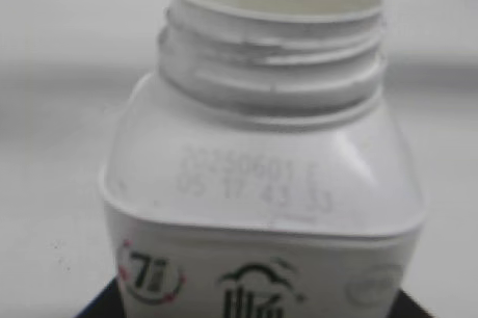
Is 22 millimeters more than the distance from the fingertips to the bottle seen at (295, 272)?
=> No
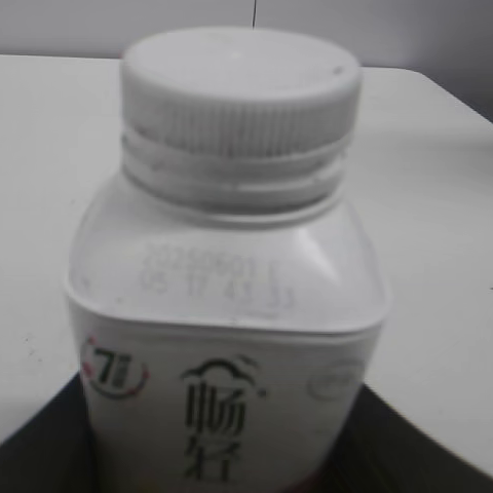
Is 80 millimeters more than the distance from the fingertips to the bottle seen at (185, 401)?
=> Yes
